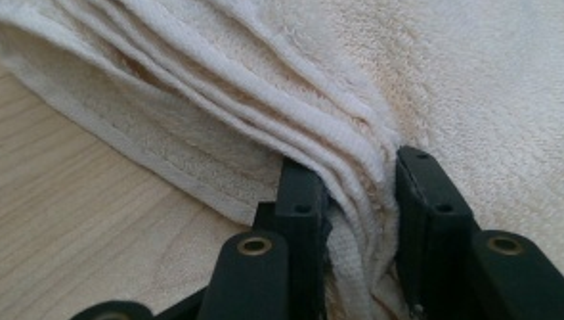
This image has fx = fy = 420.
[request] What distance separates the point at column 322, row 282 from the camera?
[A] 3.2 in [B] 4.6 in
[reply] A
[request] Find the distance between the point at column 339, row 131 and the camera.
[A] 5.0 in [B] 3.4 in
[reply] B
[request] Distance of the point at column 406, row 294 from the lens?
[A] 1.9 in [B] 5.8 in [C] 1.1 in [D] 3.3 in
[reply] D
